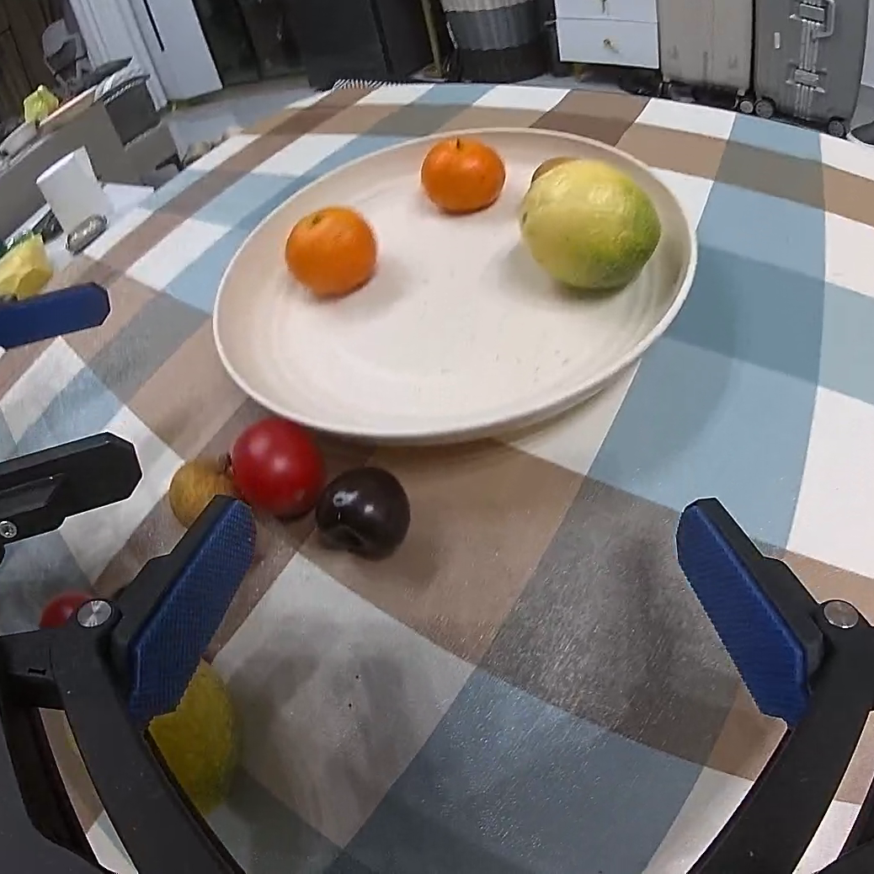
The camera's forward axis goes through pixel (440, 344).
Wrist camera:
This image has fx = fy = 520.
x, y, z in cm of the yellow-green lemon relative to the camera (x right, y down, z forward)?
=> 4.7, -5.2, 18.7
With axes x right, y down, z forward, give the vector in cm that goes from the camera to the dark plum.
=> -3.1, 4.4, 14.7
